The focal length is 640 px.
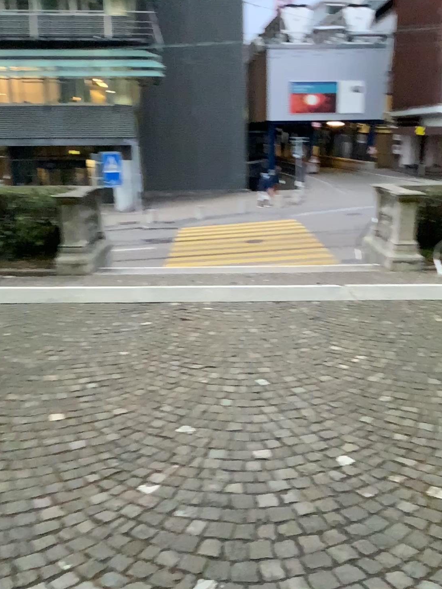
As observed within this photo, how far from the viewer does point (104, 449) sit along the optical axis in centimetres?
322

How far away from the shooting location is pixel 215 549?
2.40 m

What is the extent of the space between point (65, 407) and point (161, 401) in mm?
560

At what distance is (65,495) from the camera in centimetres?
280

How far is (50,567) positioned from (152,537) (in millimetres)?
392

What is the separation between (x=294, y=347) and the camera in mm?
4779

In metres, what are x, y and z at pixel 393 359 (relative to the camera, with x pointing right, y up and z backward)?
(1.22, -0.46, -4.49)

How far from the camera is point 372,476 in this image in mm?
2898

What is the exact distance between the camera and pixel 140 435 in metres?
3.38

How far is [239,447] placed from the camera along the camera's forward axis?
3.22m

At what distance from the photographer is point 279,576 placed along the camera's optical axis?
224 centimetres

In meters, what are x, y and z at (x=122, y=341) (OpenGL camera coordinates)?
(-0.76, -0.37, -4.96)

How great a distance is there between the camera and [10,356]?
4668 millimetres

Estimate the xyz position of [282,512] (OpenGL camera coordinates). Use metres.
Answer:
(0.25, -0.91, -2.63)
